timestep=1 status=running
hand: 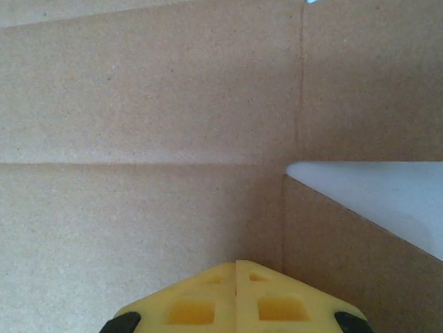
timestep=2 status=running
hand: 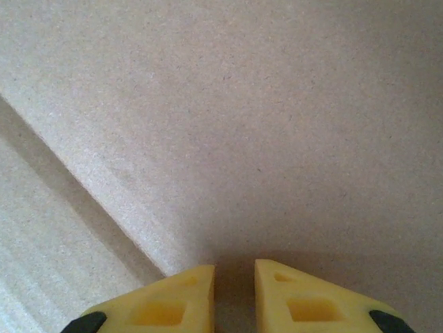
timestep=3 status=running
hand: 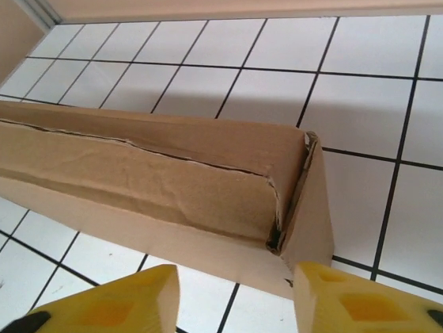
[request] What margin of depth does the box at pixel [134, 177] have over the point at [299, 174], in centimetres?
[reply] 2.0 centimeters
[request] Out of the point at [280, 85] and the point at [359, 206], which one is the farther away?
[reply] The point at [280, 85]
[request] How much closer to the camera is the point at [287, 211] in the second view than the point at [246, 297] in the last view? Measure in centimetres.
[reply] 16.5 centimeters
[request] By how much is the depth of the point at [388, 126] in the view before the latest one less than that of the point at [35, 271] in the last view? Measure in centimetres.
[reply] 25.8 centimeters
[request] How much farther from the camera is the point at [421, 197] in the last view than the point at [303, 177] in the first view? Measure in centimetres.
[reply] 16.0 centimeters
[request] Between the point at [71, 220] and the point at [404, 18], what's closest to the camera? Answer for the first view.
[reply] The point at [404, 18]
